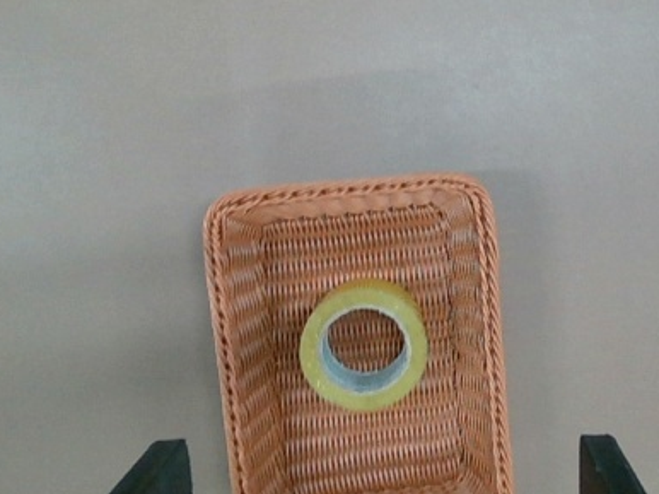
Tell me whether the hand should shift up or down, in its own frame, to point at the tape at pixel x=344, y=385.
down
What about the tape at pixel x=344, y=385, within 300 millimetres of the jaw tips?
no
